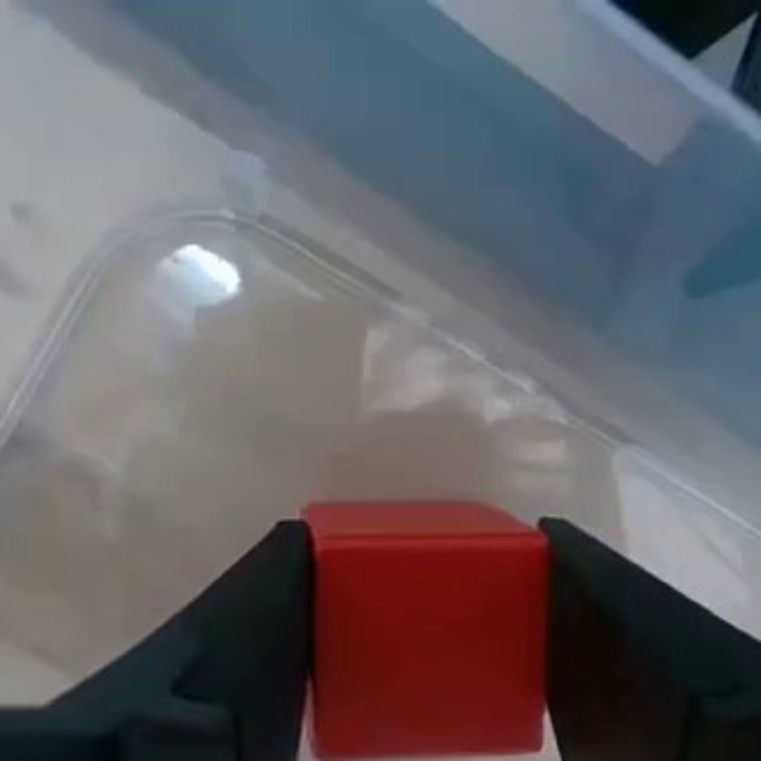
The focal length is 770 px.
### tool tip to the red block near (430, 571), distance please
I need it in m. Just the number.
0.015

